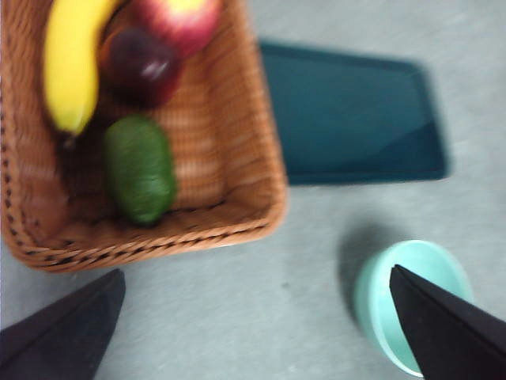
Q1. Estimate the distance from the camera to the red apple-like fruit seen at (177, 17).
A1. 0.284 m

Q2. The dark green avocado seen at (141, 168): how long?
A2. 0.086 m

Q3. Please work out how wide the dark green avocado seen at (141, 168) is.
A3. 0.049 m

